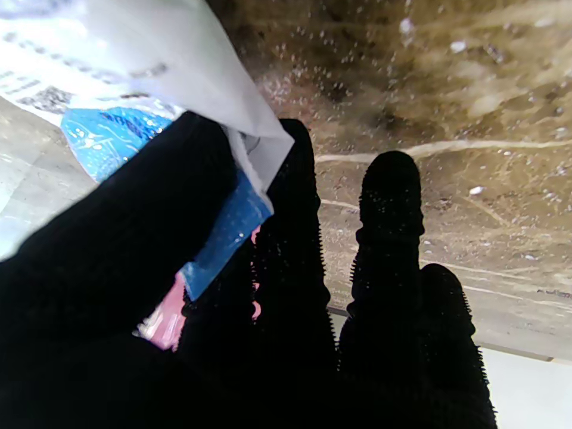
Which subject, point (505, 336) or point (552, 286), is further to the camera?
point (505, 336)

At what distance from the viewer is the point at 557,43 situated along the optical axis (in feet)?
0.224

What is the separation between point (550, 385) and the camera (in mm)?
444

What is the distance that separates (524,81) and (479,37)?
1.7 cm

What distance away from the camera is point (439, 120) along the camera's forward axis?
0.316 feet

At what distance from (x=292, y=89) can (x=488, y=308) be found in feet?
0.846

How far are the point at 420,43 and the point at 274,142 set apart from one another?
42mm

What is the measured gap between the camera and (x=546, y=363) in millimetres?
457

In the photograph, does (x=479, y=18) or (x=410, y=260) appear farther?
(x=410, y=260)

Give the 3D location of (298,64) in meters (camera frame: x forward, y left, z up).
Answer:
(0.092, -0.004, 0.042)

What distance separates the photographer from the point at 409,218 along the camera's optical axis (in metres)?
0.101

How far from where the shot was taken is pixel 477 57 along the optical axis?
0.076m

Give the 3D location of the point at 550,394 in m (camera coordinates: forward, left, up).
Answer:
(0.440, -0.363, -0.247)

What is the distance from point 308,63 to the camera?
9.1 cm

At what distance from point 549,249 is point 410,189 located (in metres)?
0.099

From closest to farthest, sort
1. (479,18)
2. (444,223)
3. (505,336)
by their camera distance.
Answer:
(479,18) → (444,223) → (505,336)

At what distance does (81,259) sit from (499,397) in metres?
0.604

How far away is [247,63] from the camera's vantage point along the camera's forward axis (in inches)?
3.83

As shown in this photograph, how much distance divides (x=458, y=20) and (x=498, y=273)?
0.547ft

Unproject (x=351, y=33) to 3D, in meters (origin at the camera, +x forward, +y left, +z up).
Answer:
(0.079, -0.016, 0.044)

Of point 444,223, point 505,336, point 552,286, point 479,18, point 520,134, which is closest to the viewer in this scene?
point 479,18

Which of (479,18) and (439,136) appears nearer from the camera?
(479,18)

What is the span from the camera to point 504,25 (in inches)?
2.68
